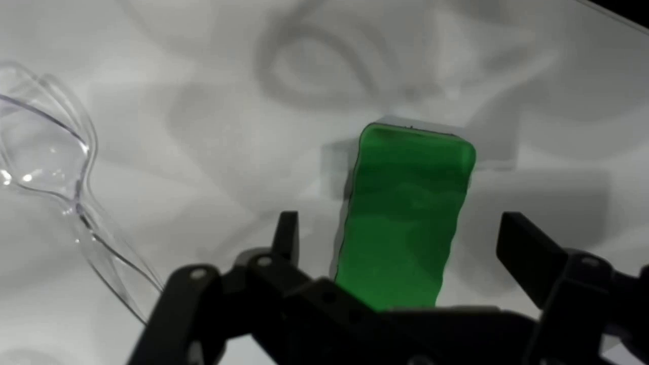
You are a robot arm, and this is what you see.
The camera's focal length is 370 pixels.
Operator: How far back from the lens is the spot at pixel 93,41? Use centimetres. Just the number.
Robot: 19.0
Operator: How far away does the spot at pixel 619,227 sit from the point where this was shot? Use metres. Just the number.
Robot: 0.200
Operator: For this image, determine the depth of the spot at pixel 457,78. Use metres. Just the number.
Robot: 0.185
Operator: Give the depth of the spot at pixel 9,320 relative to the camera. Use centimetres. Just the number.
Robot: 23.9
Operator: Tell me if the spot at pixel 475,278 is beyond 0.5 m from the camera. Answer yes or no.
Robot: no
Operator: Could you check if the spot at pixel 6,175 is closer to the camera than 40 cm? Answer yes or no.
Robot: yes
